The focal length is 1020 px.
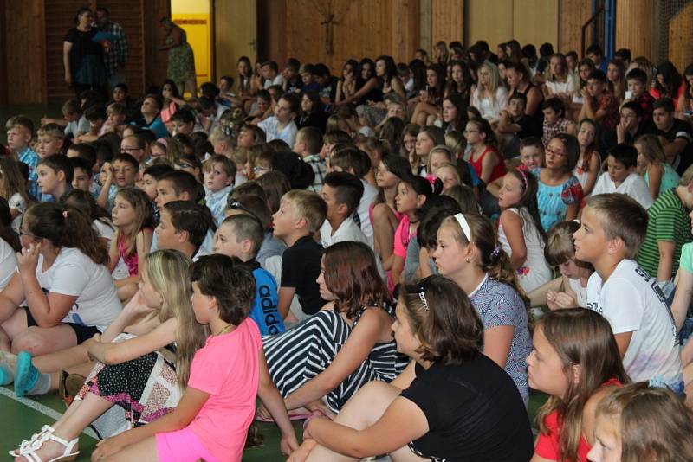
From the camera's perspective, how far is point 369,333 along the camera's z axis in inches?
169

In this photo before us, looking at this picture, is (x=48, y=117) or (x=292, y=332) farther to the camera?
(x=48, y=117)

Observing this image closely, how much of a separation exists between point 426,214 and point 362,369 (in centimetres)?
126

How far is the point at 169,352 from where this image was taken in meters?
4.50

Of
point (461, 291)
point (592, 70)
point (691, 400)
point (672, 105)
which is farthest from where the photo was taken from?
point (592, 70)

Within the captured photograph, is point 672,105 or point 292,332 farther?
point 672,105

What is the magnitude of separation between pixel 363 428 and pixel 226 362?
1.88 ft

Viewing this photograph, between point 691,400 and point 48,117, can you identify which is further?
point 48,117

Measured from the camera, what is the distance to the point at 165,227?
5.56 meters

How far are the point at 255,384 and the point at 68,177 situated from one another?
4.24m

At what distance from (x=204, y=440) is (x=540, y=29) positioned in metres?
14.9

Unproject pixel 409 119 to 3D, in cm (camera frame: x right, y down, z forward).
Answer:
(78, -139, 1266)

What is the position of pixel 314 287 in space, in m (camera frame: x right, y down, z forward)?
(-0.17, 0.30, 5.39)

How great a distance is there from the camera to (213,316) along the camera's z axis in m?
3.92

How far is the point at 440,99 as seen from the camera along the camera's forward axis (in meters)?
12.8

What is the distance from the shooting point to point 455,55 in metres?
15.9

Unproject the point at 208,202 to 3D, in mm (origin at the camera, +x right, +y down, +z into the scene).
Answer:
(-1043, -213, 7680)

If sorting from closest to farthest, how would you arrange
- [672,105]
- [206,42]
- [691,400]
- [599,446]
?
[599,446], [691,400], [672,105], [206,42]

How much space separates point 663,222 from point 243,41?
15560 mm

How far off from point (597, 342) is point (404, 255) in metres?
3.35

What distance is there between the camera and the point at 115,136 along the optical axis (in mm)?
10711

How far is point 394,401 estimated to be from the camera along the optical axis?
3211 millimetres

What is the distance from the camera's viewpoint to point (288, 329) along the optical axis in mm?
4867
